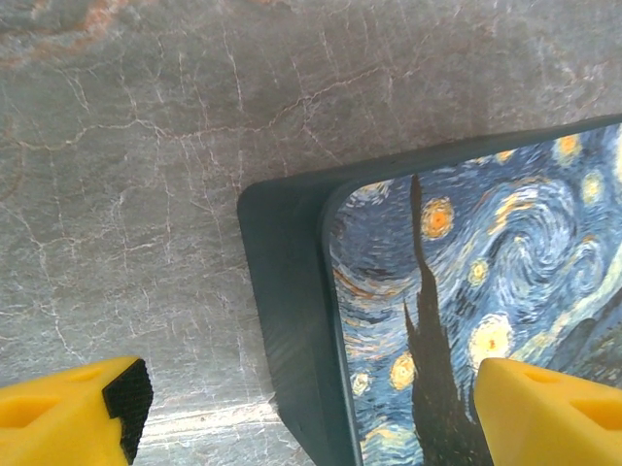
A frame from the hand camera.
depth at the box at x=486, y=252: 12.5 centimeters.
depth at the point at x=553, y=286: 14.7 centimeters.
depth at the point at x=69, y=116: 13.0 centimeters.
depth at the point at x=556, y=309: 15.0 centimeters.
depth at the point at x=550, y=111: 25.5 centimeters.
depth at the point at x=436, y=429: 12.4 centimeters.
